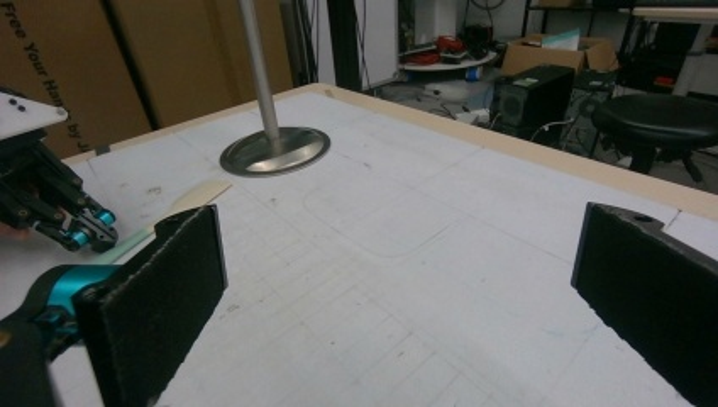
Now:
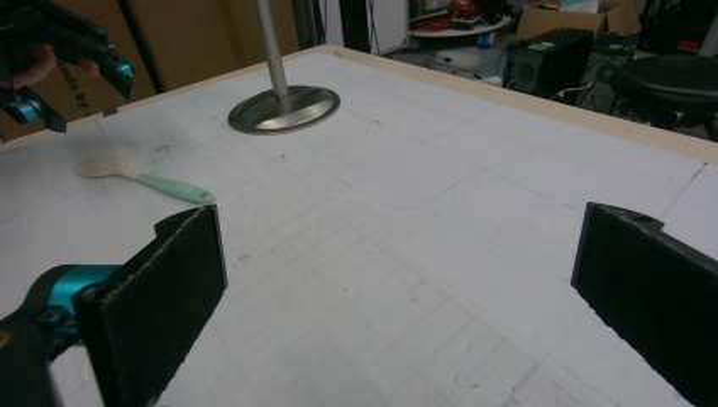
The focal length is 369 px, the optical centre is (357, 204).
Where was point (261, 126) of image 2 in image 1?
[252, 168]
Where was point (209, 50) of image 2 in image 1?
[203, 83]
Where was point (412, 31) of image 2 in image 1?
[402, 65]
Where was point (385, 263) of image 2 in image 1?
[372, 315]
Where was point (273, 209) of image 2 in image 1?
[262, 256]
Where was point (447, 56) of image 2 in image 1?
[436, 89]
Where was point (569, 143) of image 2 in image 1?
[551, 188]
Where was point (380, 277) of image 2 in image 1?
[367, 329]
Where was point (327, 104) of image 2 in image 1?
[317, 146]
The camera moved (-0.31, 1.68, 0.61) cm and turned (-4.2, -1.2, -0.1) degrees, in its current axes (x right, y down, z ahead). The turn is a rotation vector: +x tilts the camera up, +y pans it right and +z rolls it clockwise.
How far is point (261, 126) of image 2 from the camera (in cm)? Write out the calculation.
Same point in image 1: (252, 168)
Lens distortion: small
Corrected for the turn = (252, 168) rotated by (4.2, 1.2, 0.1) degrees = (259, 141)
Disparity in y = 141 − 126 = 15 px
Pixels from centre = 141 − 204 = -63 px
Depth = (focal length × move down − pixels from centre × move ahead) ÷ disparity = (369 × 1.68 − (-63) × 0.61) ÷ 15 = (619.92 − (-38.43)) ÷ 15 = 658.35 ÷ 15 = 43.9 cm
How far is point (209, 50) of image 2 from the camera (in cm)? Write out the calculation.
Same point in image 1: (203, 83)
Lens distortion: small
Corrected for the turn = (203, 83) rotated by (4.2, 1.2, 0.1) degrees = (208, 53)
Disparity in y = 53 − 50 = 3 px, too small to triangulate
Depth ≈ 170.9 cm
